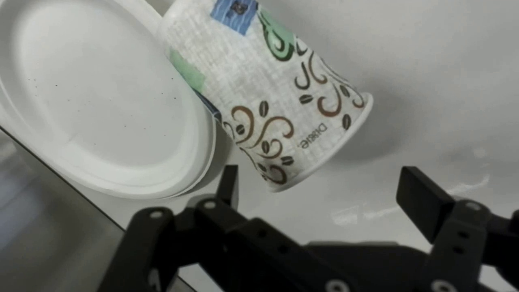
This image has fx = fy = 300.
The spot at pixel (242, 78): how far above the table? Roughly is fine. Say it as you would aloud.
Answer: Seven centimetres
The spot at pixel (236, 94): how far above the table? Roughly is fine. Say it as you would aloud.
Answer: Seven centimetres
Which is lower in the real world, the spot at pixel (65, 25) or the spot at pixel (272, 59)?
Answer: The spot at pixel (65, 25)
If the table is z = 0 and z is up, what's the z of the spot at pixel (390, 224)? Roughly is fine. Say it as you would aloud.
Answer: Zero centimetres
